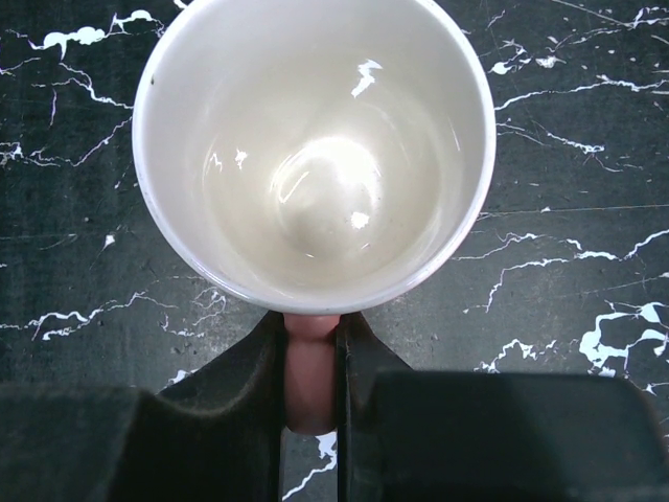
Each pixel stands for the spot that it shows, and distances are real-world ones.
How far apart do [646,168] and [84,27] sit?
0.27m

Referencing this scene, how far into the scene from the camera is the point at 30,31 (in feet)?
0.70

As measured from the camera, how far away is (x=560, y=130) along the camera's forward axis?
20.8cm

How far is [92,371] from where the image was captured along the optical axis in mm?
204

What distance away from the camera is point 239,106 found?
0.12 m

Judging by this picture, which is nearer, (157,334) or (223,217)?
(223,217)

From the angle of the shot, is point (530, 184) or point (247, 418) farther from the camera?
point (530, 184)

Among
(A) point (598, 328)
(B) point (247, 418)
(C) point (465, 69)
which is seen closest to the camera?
(B) point (247, 418)

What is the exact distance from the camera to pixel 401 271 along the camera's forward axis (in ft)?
0.36

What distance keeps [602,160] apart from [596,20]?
0.07m

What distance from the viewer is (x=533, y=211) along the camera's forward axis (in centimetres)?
20.6

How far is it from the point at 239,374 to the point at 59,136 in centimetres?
18.6

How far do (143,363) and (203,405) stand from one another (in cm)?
15.6

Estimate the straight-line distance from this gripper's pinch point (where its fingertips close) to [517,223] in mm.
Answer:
111

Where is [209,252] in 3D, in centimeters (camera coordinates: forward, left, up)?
(10.8, 3.0, 0.0)

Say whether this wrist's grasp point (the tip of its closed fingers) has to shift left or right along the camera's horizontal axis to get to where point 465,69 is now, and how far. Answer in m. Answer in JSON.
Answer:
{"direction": "right", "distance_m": 0.037}

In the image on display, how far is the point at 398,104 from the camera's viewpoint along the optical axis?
125 mm

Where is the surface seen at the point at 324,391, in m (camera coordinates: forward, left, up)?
(0.111, 0.002, -0.035)

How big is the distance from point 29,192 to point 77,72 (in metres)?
0.06

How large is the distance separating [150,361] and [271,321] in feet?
0.38

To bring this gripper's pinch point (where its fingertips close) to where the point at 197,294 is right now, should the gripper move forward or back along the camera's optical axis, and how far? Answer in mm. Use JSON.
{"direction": "forward", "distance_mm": 57}

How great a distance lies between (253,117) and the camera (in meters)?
0.13

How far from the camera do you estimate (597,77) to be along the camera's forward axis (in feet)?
0.69

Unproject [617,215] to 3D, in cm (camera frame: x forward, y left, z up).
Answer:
(20.5, -13.0, 1.6)

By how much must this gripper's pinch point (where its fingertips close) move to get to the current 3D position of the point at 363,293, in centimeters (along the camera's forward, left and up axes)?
(-4.4, -1.3, 0.9)

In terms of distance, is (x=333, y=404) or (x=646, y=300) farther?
(x=646, y=300)

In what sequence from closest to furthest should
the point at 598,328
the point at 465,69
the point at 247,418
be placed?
1. the point at 247,418
2. the point at 465,69
3. the point at 598,328
